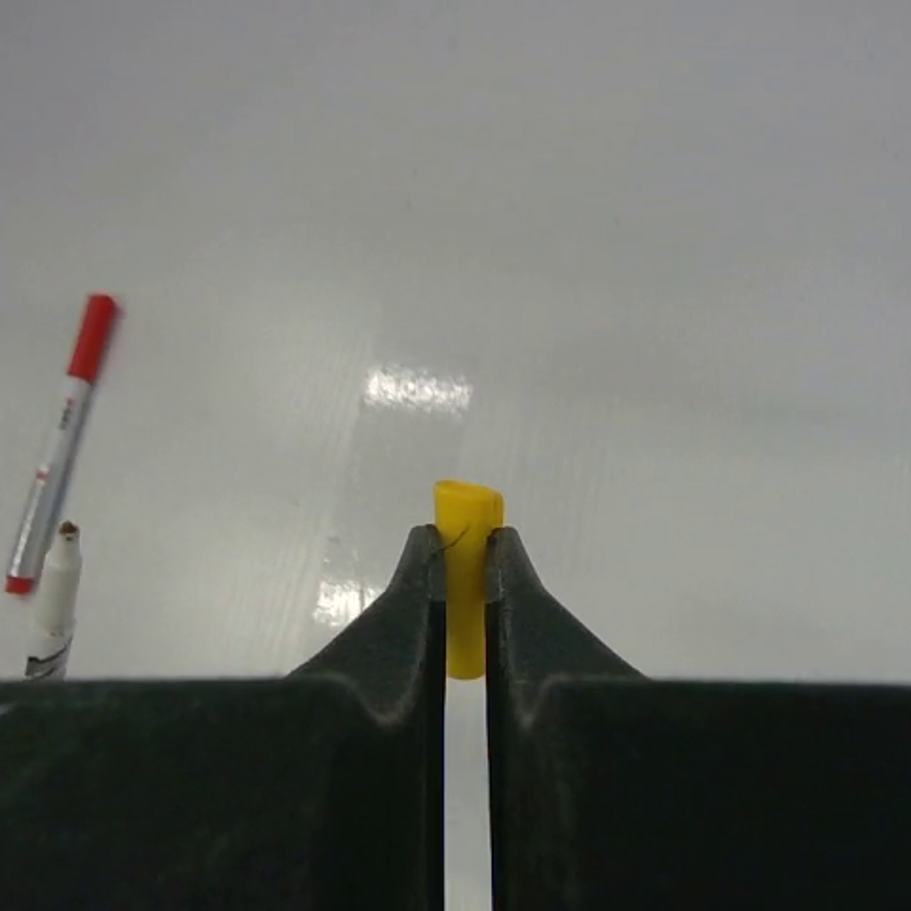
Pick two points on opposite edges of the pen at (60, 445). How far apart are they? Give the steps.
Physical span ~ 14.3 cm
Endpoints: (17, 595), (105, 294)
Span in the image = sqrt((105 - 17)**2 + (595 - 294)**2) = 314 px
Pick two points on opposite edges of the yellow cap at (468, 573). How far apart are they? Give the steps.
Physical span ~ 3.5 cm
Endpoints: (468, 484), (468, 678)
Span in the image = 678 - 484 = 194 px
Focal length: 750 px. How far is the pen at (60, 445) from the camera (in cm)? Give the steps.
Depth = focal length * physical span / span in the image = 750 * 14.3 / 314 = 34.2 cm
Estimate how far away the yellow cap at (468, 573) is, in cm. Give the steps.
Depth = focal length * physical span / span in the image = 750 * 3.5 / 194 = 13.5 cm
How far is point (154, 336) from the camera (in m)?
0.35
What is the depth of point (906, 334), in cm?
28.4
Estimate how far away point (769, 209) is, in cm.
30.7
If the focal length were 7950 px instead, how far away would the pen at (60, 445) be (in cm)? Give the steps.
Depth = focal length * physical span / span in the image = 7950 * 14.3 / 314 = 362.1 cm
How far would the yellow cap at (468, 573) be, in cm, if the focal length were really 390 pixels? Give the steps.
Depth = focal length * physical span / span in the image = 390 * 3.5 / 194 = 7.0 cm
